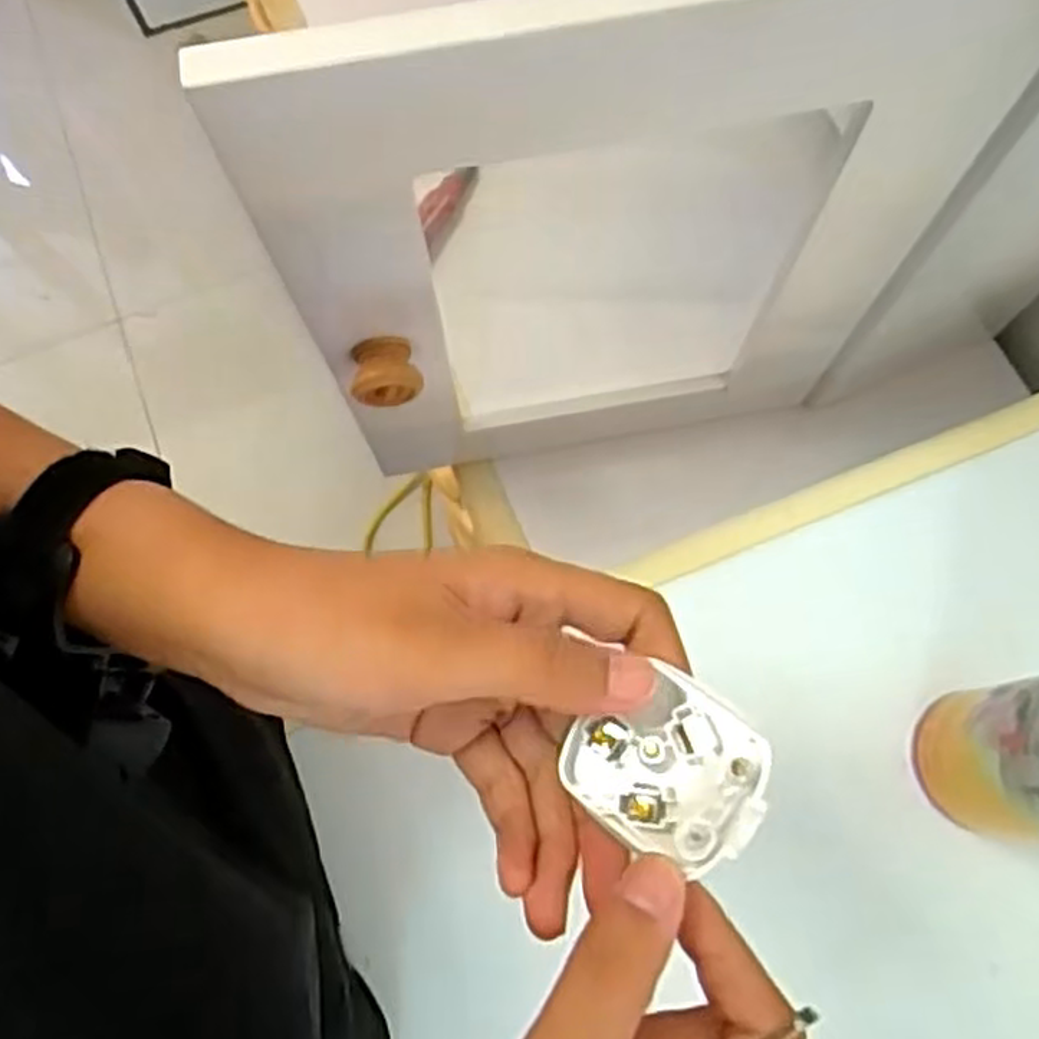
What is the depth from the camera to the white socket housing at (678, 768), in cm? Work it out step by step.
Edges: (575, 721), (740, 853)
Actual span across the line of sight ≈ 5.6 cm
Span in the image = √((740 − 575)² + (853 − 721)²) = 211 px
Focal length ≈ 940 px
Depth = focal length × actual span ÷ span in the image = 940 × 5.6 ÷ 211 = 24.9 cm
